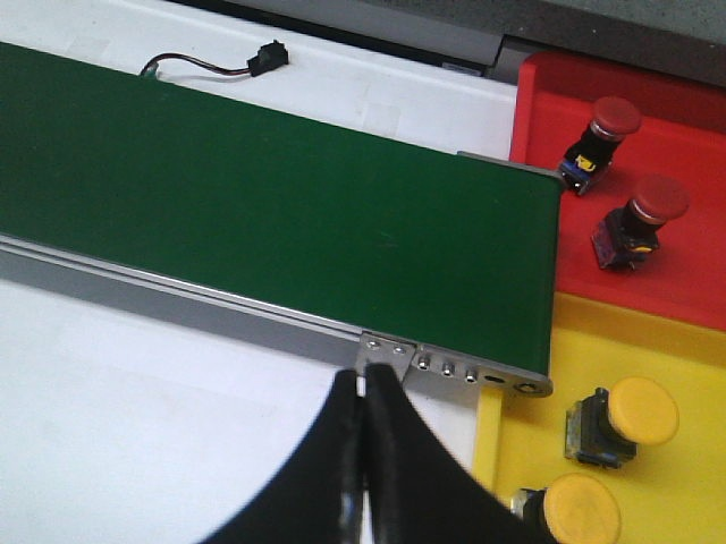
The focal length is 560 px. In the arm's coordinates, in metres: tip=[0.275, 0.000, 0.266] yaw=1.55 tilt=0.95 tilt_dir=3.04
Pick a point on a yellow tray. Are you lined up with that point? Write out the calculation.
Yellow tray: at (669, 492)
Going straight down, the gripper lands: below the image
Offset right in the image ~ 0.215 m
Offset up in the image ~ 0.034 m
Image right, in the arm's axes = (cos(yaw), sin(yaw)) = (cos(1.55), sin(1.55)) = (0.021, 1.000)
Image up, in the arm's axes = (-sin(yaw), cos(yaw)) = (-1.000, 0.021)
Move = offset right * image right + offset up * image up = 0.215 * (0.021, 1.000) + 0.034 * (-1.000, 0.021) = (-0.029, 0.216) m
Target = tip + move = (0.275, 0.000) + (-0.029, 0.216) = (0.246, 0.216) m
Length of the move = sqrt((-0.029)**2 + 0.216**2) = 0.218 m
Lined up (within 0.02 m)? 0.218 >= 0.02, so no
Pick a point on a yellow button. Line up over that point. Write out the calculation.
Yellow button: at (641, 408)
Going straight down, the gripper lands: below the image
Offset right in the image ~ 0.165 m
Offset up in the image ~ 0.062 m
Image right, in the arm's axes = (cos(yaw), sin(yaw)) = (cos(1.55), sin(1.55)) = (0.021, 1.000)
Image up, in the arm's axes = (-sin(yaw), cos(yaw)) = (-1.000, 0.021)
Move = offset right * image right + offset up * image up = 0.165 * (0.021, 1.000) + 0.062 * (-1.000, 0.021) = (-0.059, 0.166) m
Target = tip + move = (0.275, 0.000) + (-0.059, 0.166) = (0.216, 0.166) m
Length of the move = sqrt((-0.059)**2 + 0.166**2) = 0.176 m
Lined up before the move (within 0.02 m)? 0.176 >= 0.02, so no
